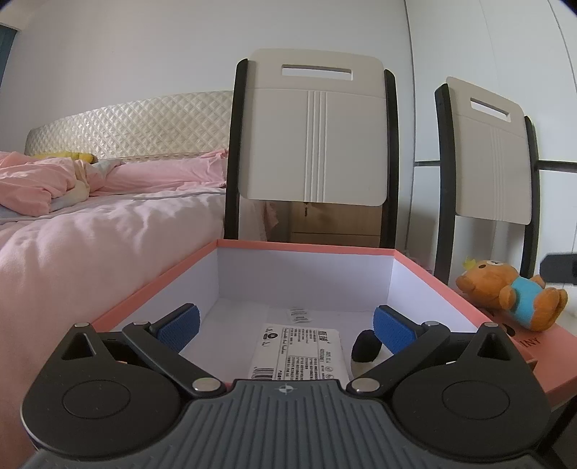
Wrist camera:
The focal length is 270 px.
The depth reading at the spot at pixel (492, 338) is 74 millimetres.
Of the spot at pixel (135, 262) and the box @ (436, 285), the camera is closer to the spot at pixel (135, 262).
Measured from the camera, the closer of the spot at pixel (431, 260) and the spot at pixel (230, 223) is the spot at pixel (230, 223).
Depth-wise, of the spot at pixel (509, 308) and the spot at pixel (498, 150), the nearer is the spot at pixel (509, 308).
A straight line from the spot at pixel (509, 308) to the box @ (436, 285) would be 159 millimetres long.
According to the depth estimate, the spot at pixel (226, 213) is 510 millimetres from the camera.
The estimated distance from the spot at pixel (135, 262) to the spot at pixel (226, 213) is 294 millimetres.
